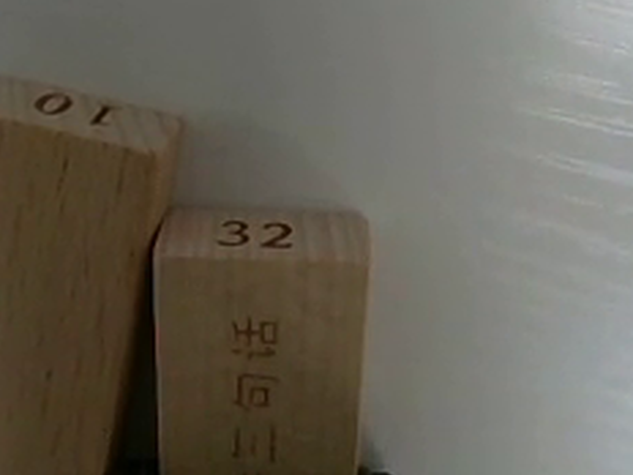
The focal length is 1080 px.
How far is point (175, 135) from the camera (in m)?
0.121
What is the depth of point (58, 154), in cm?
11.6
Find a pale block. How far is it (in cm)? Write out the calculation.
Pixel: (263, 293)
Edges: (162, 470), (356, 470)
Size in the image = 356 − 162 = 194 px
Physical size ≈ 2.3 cm
Depth = focal length × physical size ÷ size in the image = 1080 × 2.3 ÷ 194 = 12.8 cm
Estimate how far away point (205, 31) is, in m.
0.121
